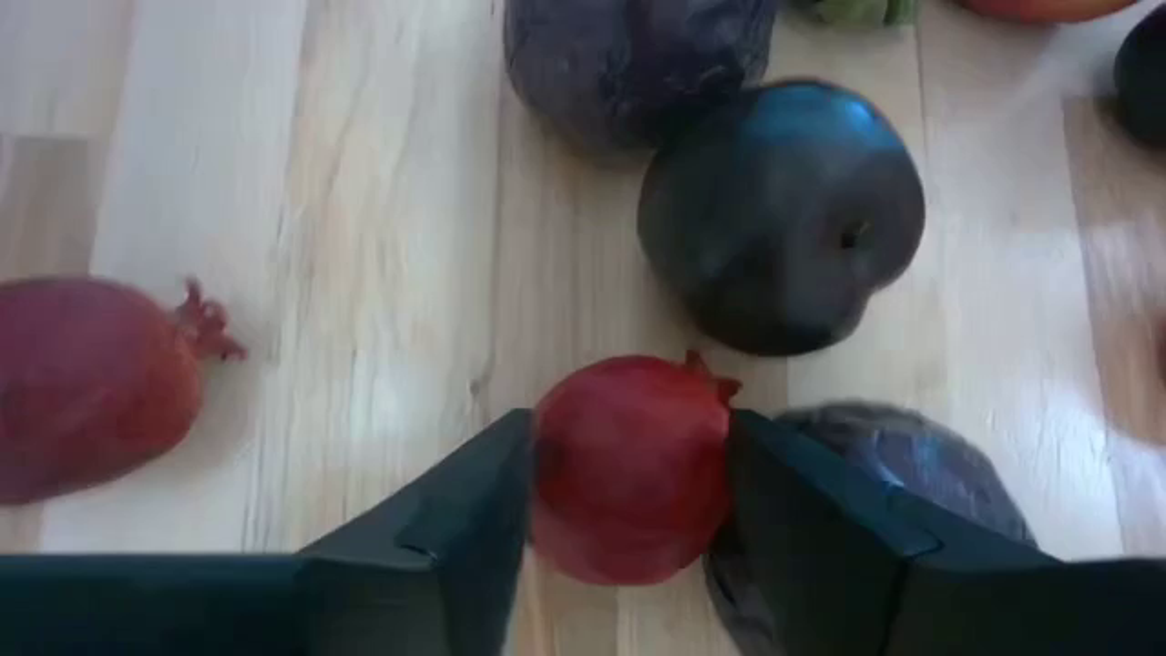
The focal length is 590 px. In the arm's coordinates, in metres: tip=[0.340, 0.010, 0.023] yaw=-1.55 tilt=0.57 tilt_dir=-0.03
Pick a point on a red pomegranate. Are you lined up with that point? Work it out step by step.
Red pomegranate: at (625, 467)
Where the gripper would land: (641, 436)
Offset right in the picture ≈ -0.003 m
Offset up in the picture ≈ -0.005 m
Picture right, in the arm's axes = (cos(yaw), sin(yaw)) = (cos(-1.55), sin(-1.55)) = (0.021, -1.000)
Picture up, in the arm's axes = (-sin(yaw), cos(yaw)) = (1.000, 0.021)
Move = offset right × picture right + offset up × picture up = -0.003 × (0.021, -1.000) + (-0.005) × (1.000, 0.021) = (-0.005, 0.003) m
Goal = tip + move = (0.340, 0.010) + (-0.005, 0.003) = (0.335, 0.013) m
Distance to move = √((-0.005)² + 0.003²) = 0.006 m
Lined up (within 0.02 m)? 0.006 < 0.02, so yes
